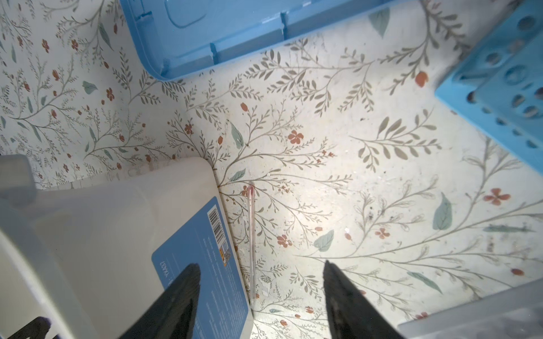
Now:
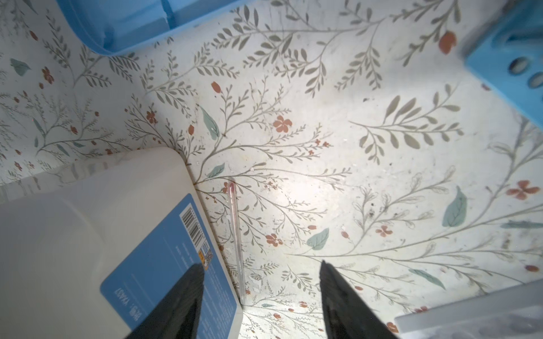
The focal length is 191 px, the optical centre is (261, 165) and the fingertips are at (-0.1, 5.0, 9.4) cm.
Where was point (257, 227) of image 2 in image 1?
[270, 228]
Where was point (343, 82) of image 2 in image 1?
[344, 105]
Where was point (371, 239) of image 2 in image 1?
[371, 241]
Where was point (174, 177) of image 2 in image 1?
[204, 178]
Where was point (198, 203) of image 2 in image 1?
[220, 204]
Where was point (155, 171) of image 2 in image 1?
[191, 171]
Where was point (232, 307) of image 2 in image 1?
[244, 310]
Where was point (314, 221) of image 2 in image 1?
[320, 223]
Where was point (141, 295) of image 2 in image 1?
[176, 272]
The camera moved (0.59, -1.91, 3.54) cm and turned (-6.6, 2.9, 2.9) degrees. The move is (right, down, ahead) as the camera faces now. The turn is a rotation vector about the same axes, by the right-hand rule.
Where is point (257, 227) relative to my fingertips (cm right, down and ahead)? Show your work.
Match in image 1: (270, 228)
Lens distortion: small
Without the rotation = (270, 228) rotated by (6.6, -2.9, -2.9) degrees = (263, 204)
Shift in y = 204 - 227 = -23 px
Pixels from centre = 204 - 165 = 39 px
Depth = (focal length * move down - pixels from centre * move ahead) / shift = (191 * (-1.91) - 39 * 3.54) / (-23) = (-364.81 - 138.06) / (-23) = -502.87 / (-23) = 21.9 cm
Right of the camera: about -0.5 cm
Down from the camera: about 6.7 cm
Offset = (right, down, depth) - fingertips = (-0.5, 6.7, 21.9) - (-0.1, 5.0, 9.4) = (-0.4, 1.7, 12.5) cm
If I closed now, would that point be between the fingertips? no
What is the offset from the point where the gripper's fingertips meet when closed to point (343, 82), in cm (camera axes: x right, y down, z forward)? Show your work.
Match in image 1: (344, 105)
Lens distortion: small
Without the rotation = (344, 105) rotated by (6.6, -2.9, -2.9) degrees = (332, 77)
Shift in x = 332 - 343 = -11 px
Pixels from centre = 332 - 261 = 71 px
Depth = (focal length * move right - pixels from centre * move ahead) / shift = (191 * 0.59 - 71 * 3.54) / (-11) = (112.69 - 251.34) / (-11) = -138.65 / (-11) = 12.6 cm
Right of the camera: about 5.4 cm
Down from the camera: about -5.1 cm
Offset = (right, down, depth) - fingertips = (5.4, -5.1, 12.6) - (-0.1, 5.0, 9.4) = (5.5, -10.1, 3.2) cm
If I closed now, would that point be between the fingertips? no
